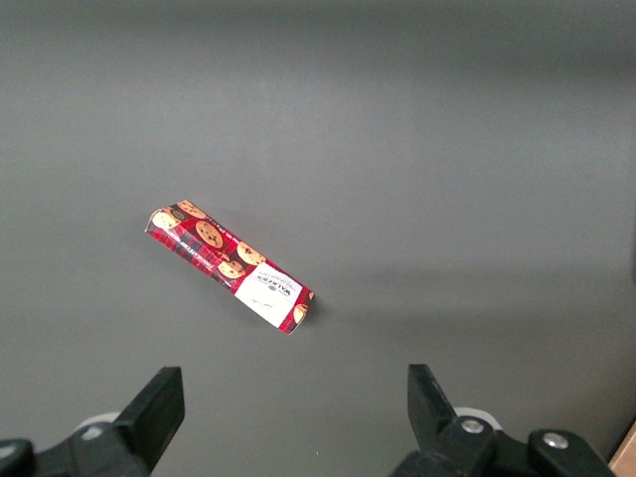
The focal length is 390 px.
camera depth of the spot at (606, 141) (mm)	525
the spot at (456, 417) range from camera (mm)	103
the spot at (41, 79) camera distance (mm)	511
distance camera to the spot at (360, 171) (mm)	530
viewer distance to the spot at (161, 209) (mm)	521
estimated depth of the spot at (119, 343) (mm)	576
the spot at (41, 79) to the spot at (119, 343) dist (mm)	380
